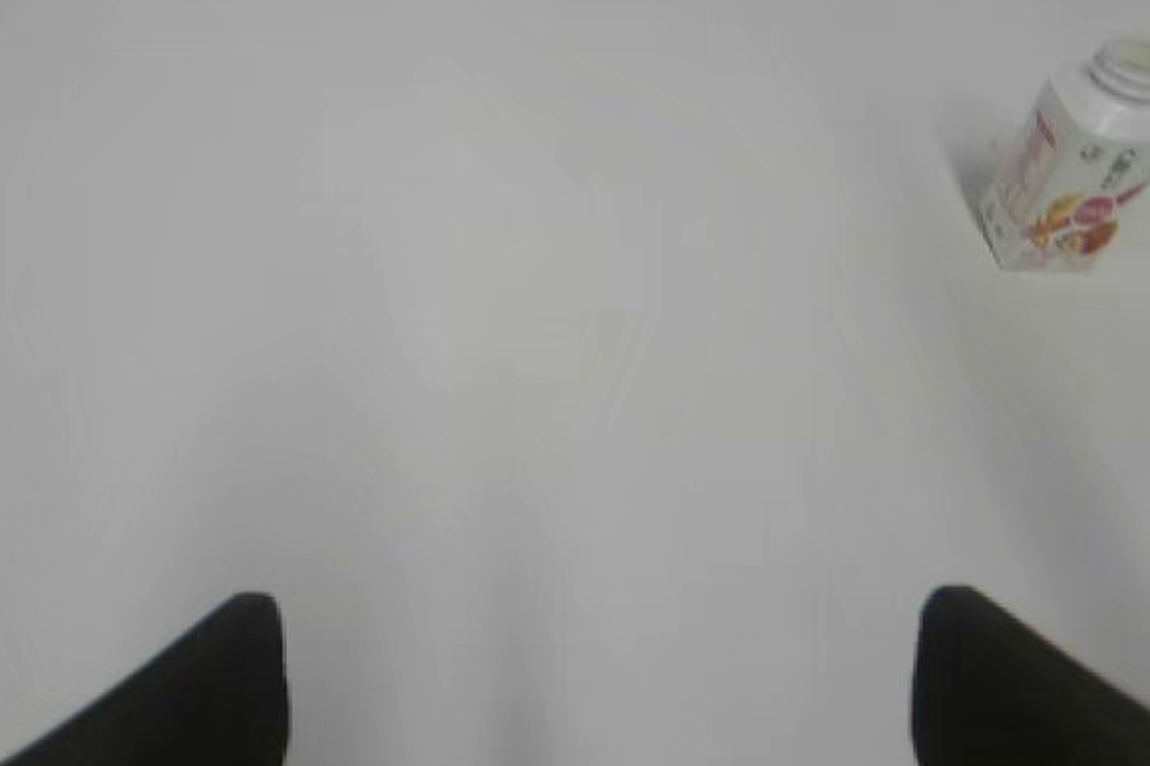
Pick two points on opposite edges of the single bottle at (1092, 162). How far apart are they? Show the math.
Real span ≈ 5.6 cm
Endpoints: (1027, 116), (1139, 195)
Span in pixels = √((1139 − 1027)² + (195 − 116)²) = 137 px
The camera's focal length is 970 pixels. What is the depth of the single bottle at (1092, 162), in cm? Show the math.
Distance = focal length × real span ÷ span in pixels = 970 × 5.6 ÷ 137 = 39.6 cm
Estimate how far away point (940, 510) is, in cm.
37.0
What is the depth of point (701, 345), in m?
0.414
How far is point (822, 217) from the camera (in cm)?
46.7
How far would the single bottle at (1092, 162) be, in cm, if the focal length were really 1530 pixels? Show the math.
Distance = focal length × real span ÷ span in pixels = 1530 × 5.6 ÷ 137 = 62.5 cm
